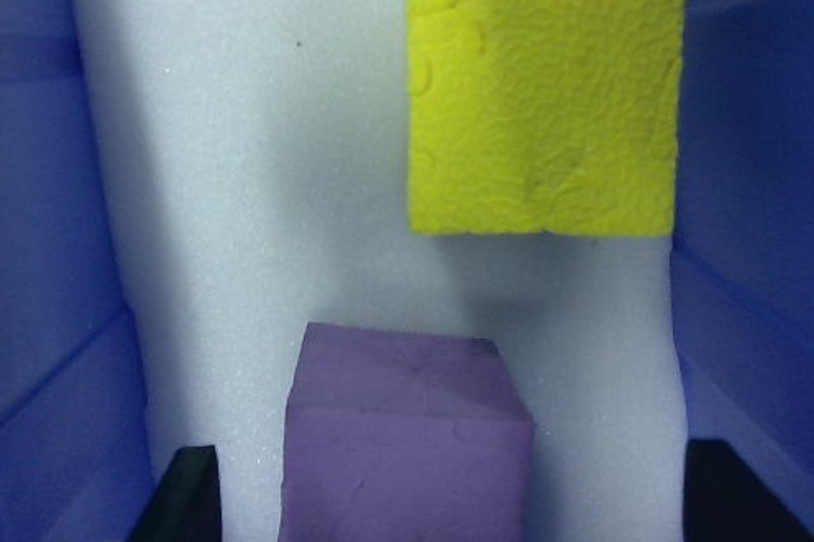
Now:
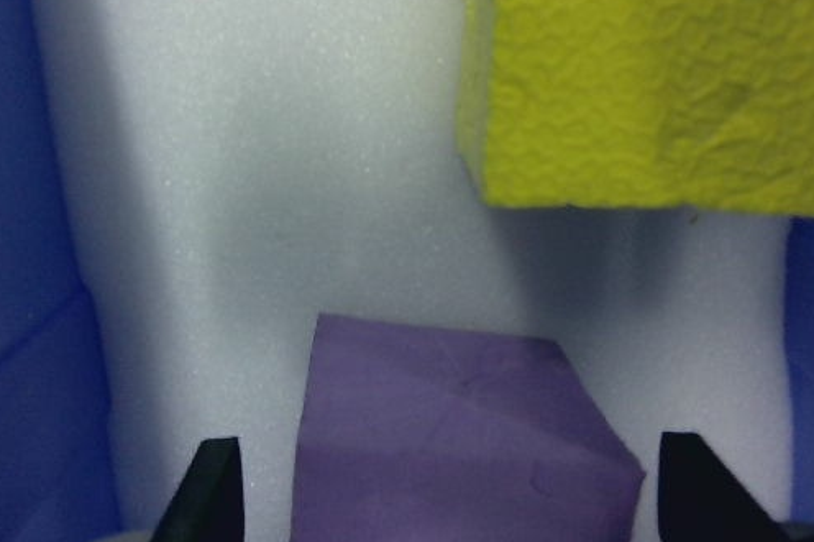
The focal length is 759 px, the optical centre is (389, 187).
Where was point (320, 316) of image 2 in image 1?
[309, 324]
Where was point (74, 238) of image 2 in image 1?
[118, 268]
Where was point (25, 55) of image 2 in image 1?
[83, 130]
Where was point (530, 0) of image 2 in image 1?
[433, 96]
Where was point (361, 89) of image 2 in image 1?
[336, 149]
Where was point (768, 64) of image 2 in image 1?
[596, 135]
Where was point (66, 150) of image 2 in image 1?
[113, 200]
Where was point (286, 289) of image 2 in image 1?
[282, 304]
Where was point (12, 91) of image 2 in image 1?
[75, 157]
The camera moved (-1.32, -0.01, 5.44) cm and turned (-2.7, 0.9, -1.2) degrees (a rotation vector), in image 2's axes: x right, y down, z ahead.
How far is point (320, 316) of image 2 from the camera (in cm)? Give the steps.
Match in image 1: (309, 324)
Lens distortion: small
With the camera's turn undone = (309, 324) rotated by (2.7, -0.9, 1.2) degrees = (295, 286)
Parallax in y = 286 − 316 = -30 px
Pixels from centre = 286 − 187 = 99 px
Depth = (focal length × move down − pixels from centre × move ahead) ÷ parallax = (759 × (-0.01) − 99 × 5.44) ÷ (-30) = (-7.59 − 538.56) ÷ (-30) = -546.15 ÷ (-30) = 18.2 cm
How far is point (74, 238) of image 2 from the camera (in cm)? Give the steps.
Match in image 1: (118, 268)
Lens distortion: small
With the camera's turn undone = (118, 268) rotated by (2.7, -0.9, 1.2) degrees = (104, 227)
Parallax in x = 104 − 74 = 30 px
Pixels from centre = 104 − 389 = -285 px
Depth = (focal length × move right − pixels from centre × move ahead) ÷ parallax = (759 × (-1.32) − (-285) × 5.44) ÷ 30 = (-1001.88 − (-1550.4)) ÷ 30 = 548.52 ÷ 30 = 18.3 cm
